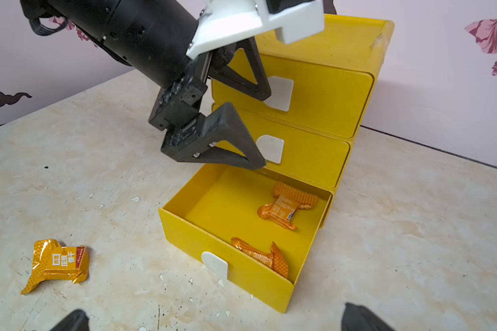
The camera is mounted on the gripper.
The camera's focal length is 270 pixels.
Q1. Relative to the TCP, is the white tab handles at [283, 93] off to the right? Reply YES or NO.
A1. YES

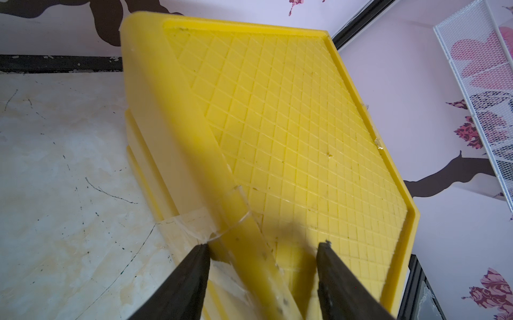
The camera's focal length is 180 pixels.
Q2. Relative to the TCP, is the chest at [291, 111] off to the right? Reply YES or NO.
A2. YES

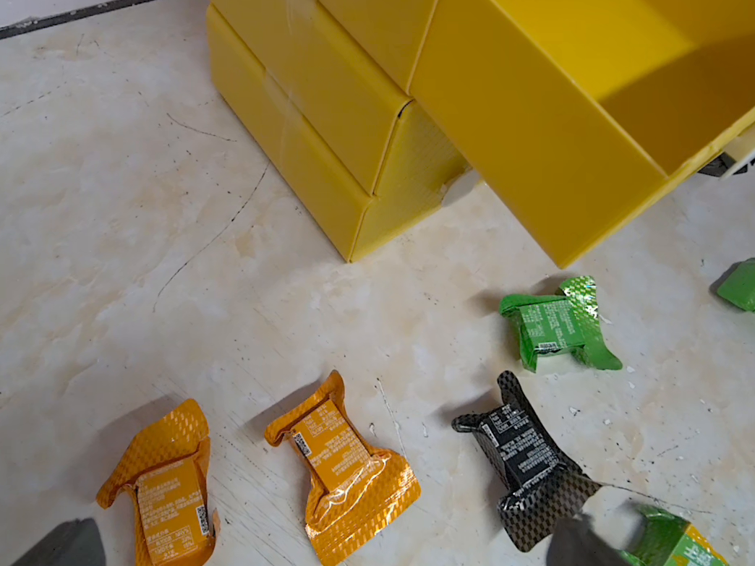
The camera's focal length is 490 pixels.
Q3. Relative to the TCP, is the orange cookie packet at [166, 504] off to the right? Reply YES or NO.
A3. NO

